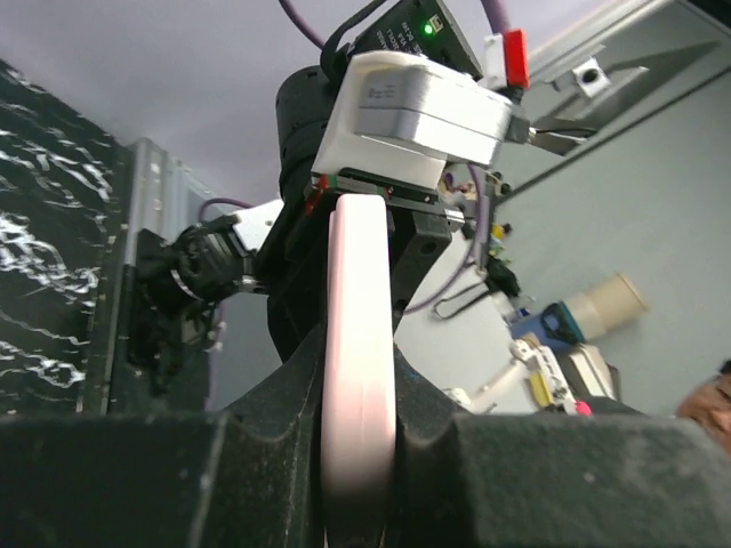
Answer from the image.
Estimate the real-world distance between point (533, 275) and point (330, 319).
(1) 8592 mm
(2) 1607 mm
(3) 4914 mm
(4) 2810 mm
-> 4
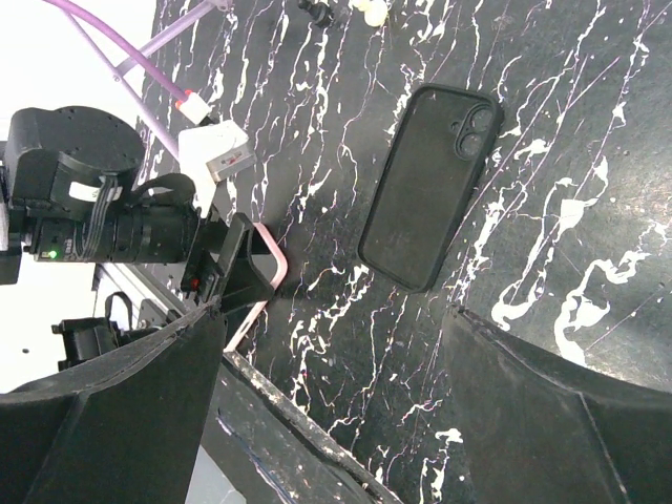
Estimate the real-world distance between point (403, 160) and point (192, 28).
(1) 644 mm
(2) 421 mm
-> 2
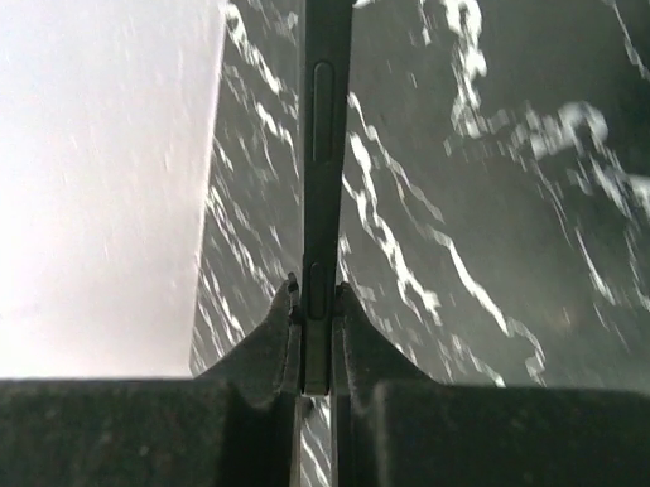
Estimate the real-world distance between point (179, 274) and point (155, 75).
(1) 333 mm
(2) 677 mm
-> 1
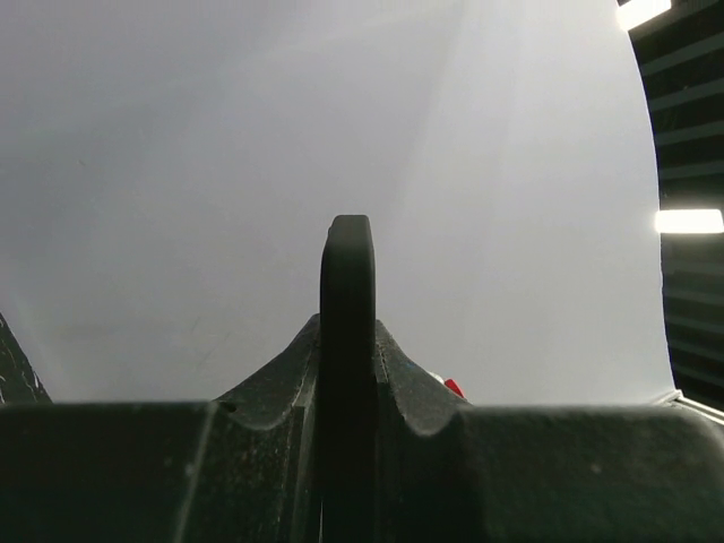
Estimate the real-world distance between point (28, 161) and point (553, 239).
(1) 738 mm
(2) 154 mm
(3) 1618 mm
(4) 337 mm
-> 1
